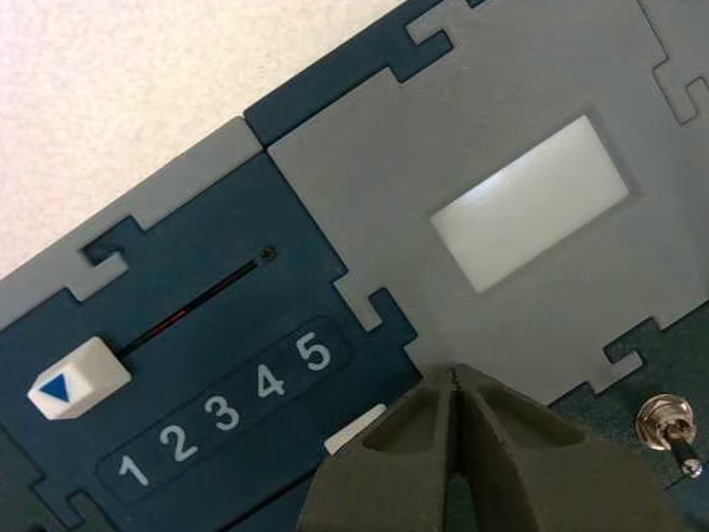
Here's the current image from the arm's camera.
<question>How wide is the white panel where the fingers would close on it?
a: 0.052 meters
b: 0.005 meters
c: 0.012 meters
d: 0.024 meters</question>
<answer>d</answer>
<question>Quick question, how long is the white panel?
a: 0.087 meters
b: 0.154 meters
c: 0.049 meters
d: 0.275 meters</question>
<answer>c</answer>
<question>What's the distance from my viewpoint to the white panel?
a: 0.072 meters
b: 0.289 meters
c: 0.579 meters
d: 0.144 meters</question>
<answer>d</answer>
